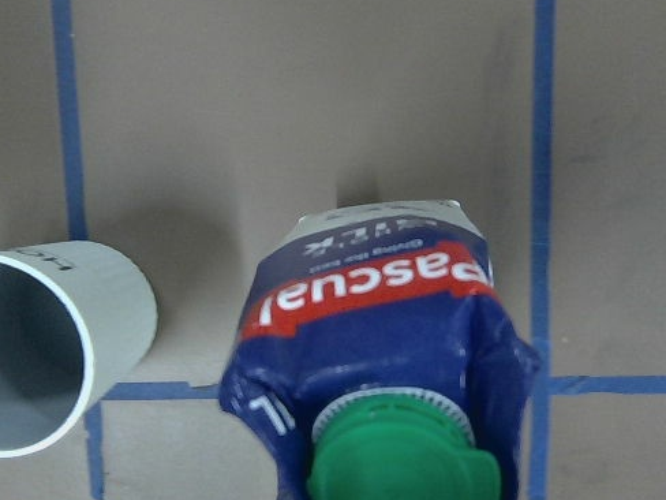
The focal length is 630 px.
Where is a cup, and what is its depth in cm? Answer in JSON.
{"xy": [21, 334], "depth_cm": 34.2}
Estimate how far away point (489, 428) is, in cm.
14.1
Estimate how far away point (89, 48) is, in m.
0.32
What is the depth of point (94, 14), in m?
0.32
